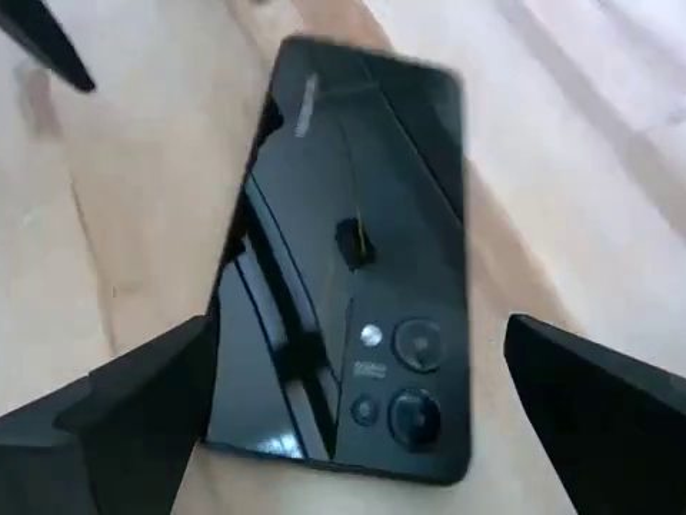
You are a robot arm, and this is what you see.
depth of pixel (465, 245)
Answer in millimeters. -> It's roughly 146 mm from the lens.
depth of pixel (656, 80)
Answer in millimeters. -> 227 mm from the camera.
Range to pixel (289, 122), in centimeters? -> About 15.3 cm from the camera.
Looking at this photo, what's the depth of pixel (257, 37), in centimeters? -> The camera is 18.0 cm from pixel (257, 37).
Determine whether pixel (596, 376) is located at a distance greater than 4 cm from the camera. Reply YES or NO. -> YES
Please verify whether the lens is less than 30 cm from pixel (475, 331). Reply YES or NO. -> YES
